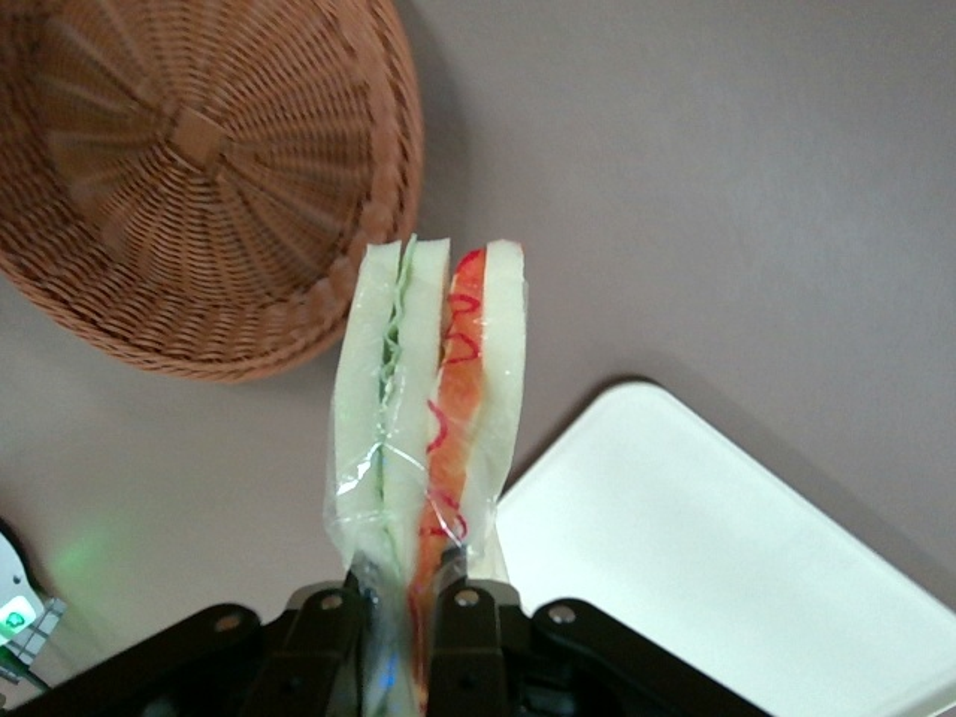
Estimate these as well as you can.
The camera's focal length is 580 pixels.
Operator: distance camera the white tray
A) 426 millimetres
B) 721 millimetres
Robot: A
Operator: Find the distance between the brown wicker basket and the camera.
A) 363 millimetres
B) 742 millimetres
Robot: A
